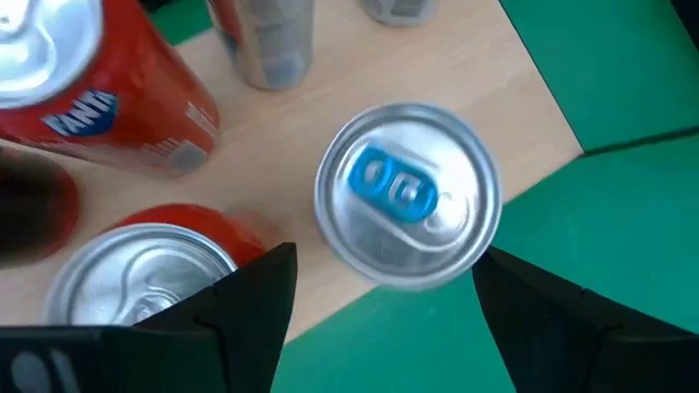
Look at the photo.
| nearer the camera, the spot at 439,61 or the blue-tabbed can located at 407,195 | the blue-tabbed can located at 407,195 |
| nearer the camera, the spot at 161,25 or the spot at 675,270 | the spot at 161,25 |
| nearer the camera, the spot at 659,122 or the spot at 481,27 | the spot at 481,27 |
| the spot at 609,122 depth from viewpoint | 32.3 cm |
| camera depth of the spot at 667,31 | 34.2 cm |
